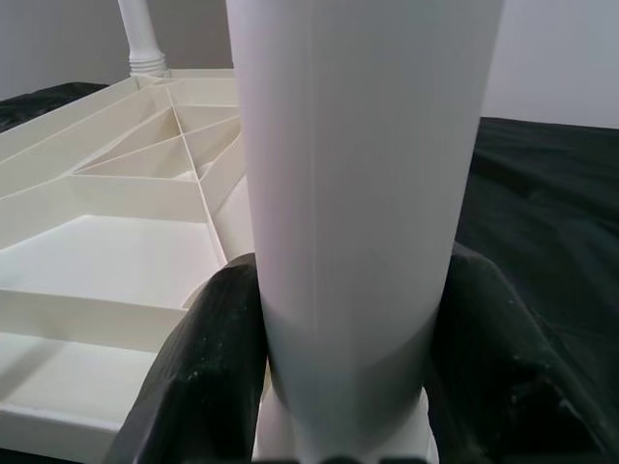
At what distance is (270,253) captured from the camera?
0.063 m

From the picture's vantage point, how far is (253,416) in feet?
0.218

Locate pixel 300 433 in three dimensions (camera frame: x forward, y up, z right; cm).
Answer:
(7.9, -4.2, -0.2)

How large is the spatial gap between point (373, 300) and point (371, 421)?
30mm

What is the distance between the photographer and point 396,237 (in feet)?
0.187

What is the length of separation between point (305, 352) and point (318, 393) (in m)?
0.010

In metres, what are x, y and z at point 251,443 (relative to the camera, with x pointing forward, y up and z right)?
(0.066, -0.037, -0.010)

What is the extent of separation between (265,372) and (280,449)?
2.0 centimetres

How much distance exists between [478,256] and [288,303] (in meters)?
0.037

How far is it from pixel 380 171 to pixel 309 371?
0.038 m

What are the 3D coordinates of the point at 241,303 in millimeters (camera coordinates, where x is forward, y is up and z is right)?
(68, -13, -12)

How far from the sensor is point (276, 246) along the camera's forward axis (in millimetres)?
61

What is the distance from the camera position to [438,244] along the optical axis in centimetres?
6.0

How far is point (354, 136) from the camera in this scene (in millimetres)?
52

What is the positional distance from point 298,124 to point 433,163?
2.0cm

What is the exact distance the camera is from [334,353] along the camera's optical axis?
0.065m

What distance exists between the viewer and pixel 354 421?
74 mm

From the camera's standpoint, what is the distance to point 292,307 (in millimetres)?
63
